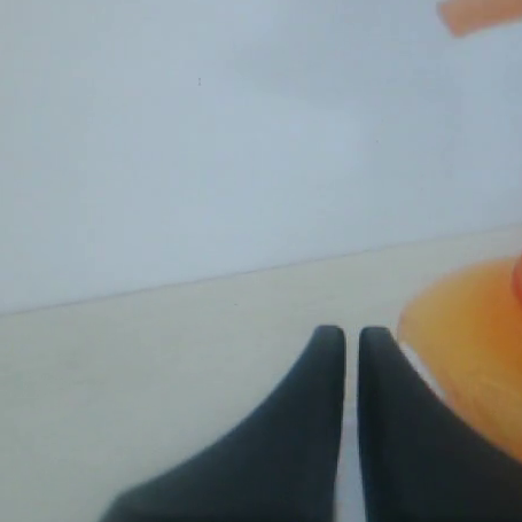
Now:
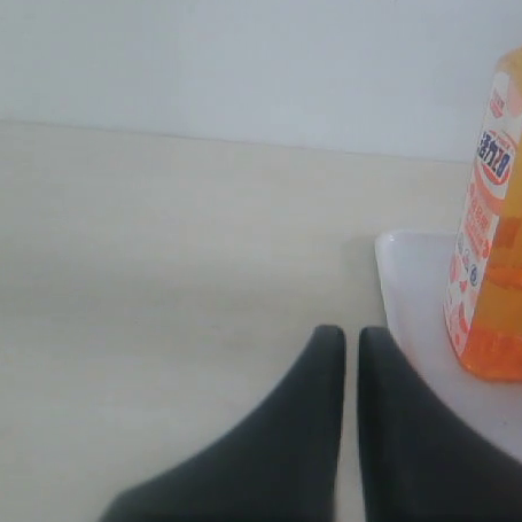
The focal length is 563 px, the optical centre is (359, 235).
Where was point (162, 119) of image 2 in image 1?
out of view
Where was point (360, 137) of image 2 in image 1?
[205, 268]
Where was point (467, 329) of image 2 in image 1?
out of view
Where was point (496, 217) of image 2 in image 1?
out of view
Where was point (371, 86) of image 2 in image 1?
[201, 207]
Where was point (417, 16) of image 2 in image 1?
[240, 108]
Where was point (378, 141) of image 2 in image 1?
[230, 267]
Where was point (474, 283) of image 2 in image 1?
out of view
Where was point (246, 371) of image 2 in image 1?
out of view
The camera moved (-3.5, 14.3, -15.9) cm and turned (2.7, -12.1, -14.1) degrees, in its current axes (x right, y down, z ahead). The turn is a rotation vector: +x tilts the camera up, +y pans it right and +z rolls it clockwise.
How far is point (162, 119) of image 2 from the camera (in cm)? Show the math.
Match in image 1: out of view, so can't triangulate
Depth by eye: about 62.6 cm
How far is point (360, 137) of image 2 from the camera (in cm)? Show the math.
Match in image 1: (205, 268)
Lens distortion: small
With the camera's turn undone = (205, 268) rotated by (-2.7, 12.1, 14.1) degrees = (320, 270)
Parallax in y = 270 - 137 = 133 px
Pixels from centre = 270 - 235 = 35 px
Depth = (focal length * move down - pixels from centre * move ahead) / parallax = (563 * 14.3 - 35 * (-15.9)) / 133 = (8050.9 - (-556.5)) / 133 = 8607.4 / 133 = 64.7 cm
